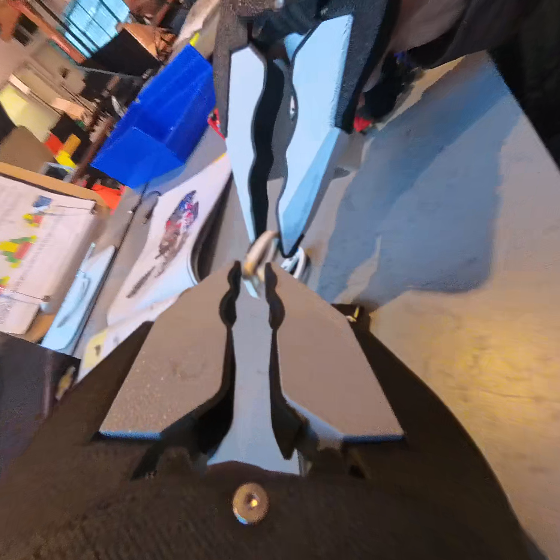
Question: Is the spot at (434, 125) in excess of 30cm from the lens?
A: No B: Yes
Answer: A

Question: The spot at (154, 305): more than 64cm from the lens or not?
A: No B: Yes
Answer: A

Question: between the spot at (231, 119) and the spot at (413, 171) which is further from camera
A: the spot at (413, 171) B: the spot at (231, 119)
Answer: A

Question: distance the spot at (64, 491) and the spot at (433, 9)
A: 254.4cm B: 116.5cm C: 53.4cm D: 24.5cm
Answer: D

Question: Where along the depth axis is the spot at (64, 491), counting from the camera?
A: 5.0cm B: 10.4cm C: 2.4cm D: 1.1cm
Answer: A

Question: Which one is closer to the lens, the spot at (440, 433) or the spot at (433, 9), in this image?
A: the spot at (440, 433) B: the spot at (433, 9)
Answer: A

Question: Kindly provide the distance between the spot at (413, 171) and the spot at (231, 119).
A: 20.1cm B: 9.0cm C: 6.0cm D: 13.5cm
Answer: D

